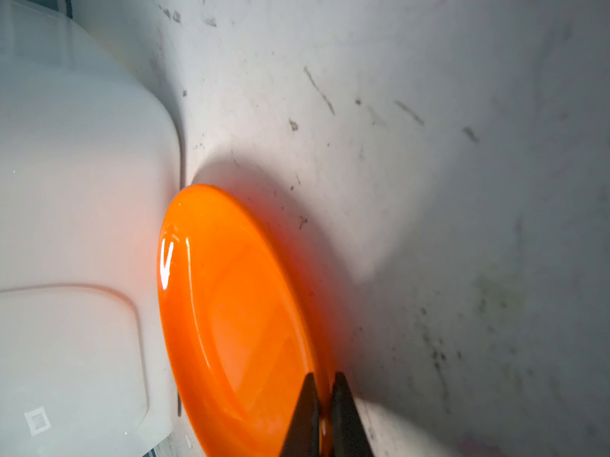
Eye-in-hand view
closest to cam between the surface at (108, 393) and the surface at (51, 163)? The surface at (51, 163)
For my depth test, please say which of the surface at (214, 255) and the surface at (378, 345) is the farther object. The surface at (214, 255)
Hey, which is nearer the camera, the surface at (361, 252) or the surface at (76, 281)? The surface at (361, 252)
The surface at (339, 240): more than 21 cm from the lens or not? No
